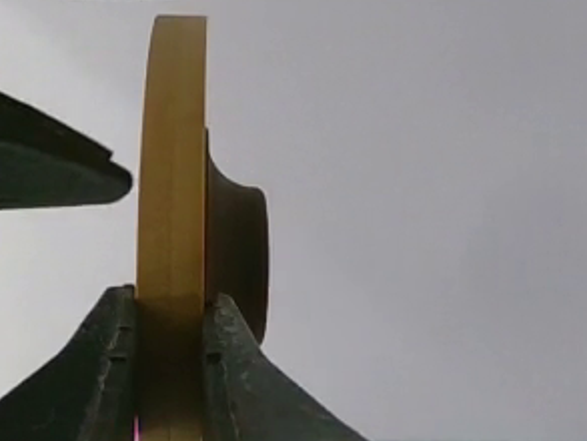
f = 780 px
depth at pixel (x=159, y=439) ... 5.2 inches
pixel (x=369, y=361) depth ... 28.7 inches
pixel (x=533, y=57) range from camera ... 26.7 inches
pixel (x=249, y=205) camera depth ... 7.5 inches
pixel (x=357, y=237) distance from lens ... 28.2 inches
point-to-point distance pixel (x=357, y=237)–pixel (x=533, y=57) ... 8.3 inches
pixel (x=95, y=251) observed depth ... 29.1 inches
